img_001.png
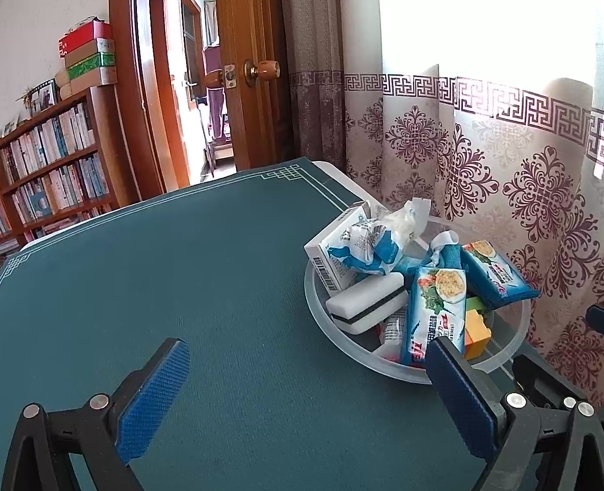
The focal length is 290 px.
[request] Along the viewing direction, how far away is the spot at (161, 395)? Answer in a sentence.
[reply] The spot at (161, 395) lies at roughly 8.3 centimeters from the camera.
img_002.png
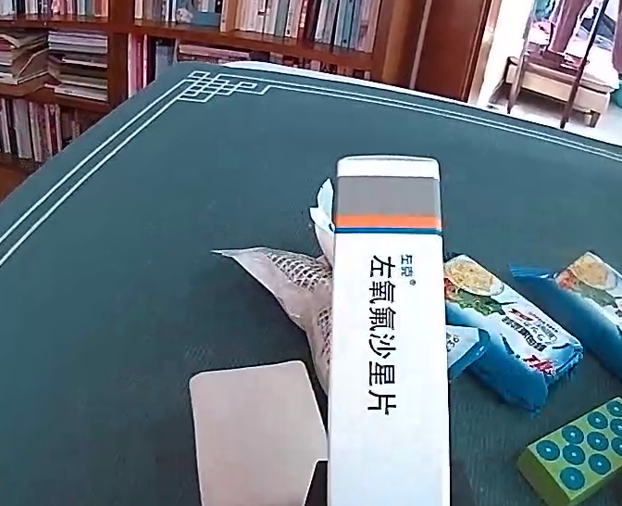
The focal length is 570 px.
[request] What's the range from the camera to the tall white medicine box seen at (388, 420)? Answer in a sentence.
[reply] Looking through the camera, the tall white medicine box seen at (388, 420) is about 9.4 centimeters away.
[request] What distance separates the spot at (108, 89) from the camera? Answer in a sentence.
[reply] The camera sees the spot at (108, 89) at a depth of 158.9 centimeters.
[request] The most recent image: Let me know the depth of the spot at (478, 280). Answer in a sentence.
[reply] In camera coordinates, the spot at (478, 280) has a depth of 27.0 centimeters.
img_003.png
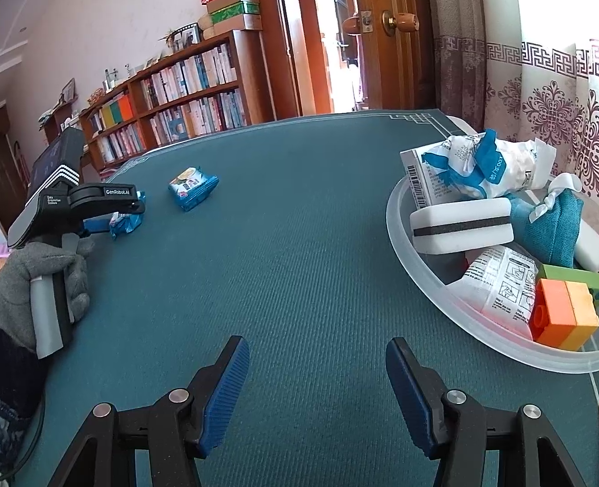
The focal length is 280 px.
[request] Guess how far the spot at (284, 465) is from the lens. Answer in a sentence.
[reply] The spot at (284, 465) sits 10.0 centimeters from the camera.
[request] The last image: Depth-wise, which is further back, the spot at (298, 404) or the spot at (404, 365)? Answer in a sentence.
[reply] Of the spot at (298, 404) and the spot at (404, 365), the more distant from the viewpoint is the spot at (298, 404).
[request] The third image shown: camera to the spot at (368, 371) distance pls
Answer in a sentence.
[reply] The image puts the spot at (368, 371) at a depth of 13.2 centimeters.
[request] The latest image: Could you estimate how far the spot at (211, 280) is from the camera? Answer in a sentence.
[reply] The range from the camera to the spot at (211, 280) is 21.3 centimeters.
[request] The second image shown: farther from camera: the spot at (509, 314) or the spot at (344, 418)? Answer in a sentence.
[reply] Between the spot at (509, 314) and the spot at (344, 418), the more distant from the lens is the spot at (509, 314).
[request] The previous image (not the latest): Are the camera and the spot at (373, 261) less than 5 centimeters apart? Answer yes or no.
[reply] No.
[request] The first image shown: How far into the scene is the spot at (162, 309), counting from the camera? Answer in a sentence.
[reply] Along the camera's viewing axis, the spot at (162, 309) is 29.1 centimeters out.
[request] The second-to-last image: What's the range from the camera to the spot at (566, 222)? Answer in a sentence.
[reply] Measured from the camera, the spot at (566, 222) is 36.7 centimeters away.
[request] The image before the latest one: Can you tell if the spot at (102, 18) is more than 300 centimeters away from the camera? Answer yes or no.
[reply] No.
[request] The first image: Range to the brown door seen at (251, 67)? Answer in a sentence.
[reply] The image puts the brown door seen at (251, 67) at a depth of 58.8 centimeters.
